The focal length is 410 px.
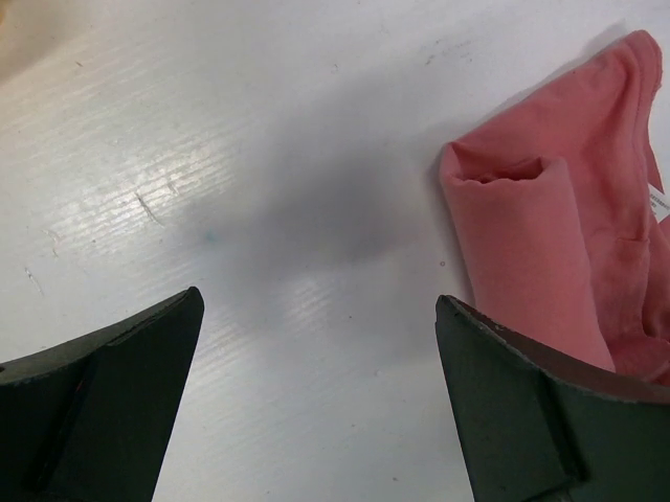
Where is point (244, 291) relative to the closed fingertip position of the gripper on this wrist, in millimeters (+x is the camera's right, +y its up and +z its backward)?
(-41, -2, -69)

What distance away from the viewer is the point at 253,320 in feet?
0.731

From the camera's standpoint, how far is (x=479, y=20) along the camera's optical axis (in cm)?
21.3

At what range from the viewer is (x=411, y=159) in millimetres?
221

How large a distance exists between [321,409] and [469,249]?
12.6cm

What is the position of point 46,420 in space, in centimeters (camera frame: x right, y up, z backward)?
(-5.0, -2.9, -7.0)

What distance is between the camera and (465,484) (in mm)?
273

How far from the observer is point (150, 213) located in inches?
7.97

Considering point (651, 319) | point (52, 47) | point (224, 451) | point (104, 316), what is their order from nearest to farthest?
point (52, 47) → point (104, 316) → point (224, 451) → point (651, 319)

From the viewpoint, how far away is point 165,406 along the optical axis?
119 mm

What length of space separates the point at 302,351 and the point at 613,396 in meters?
0.185

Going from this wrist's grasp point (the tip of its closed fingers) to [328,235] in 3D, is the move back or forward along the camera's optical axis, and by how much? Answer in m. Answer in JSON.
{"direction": "forward", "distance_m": 0.072}

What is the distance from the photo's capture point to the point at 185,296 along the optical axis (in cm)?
13.5

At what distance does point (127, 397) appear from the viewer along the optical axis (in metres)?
0.097

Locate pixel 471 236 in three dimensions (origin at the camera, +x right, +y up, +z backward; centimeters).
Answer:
(7.3, 0.9, -21.6)

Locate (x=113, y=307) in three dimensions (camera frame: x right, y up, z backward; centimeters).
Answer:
(-11.2, -2.8, -20.7)

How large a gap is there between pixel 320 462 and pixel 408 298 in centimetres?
11.5

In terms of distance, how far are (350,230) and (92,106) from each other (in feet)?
0.451

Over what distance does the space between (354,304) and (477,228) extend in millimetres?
78

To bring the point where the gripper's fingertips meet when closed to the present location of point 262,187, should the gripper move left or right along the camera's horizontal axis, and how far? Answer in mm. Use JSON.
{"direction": "left", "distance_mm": 30}

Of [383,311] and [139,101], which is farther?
[383,311]

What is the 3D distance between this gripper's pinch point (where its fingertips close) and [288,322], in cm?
8.2

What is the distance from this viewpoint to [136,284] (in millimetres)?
207

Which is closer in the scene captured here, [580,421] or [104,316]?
[580,421]

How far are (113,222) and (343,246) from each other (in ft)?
0.382

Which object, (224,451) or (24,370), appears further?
(224,451)

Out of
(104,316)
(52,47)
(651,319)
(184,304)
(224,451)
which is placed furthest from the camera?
(651,319)
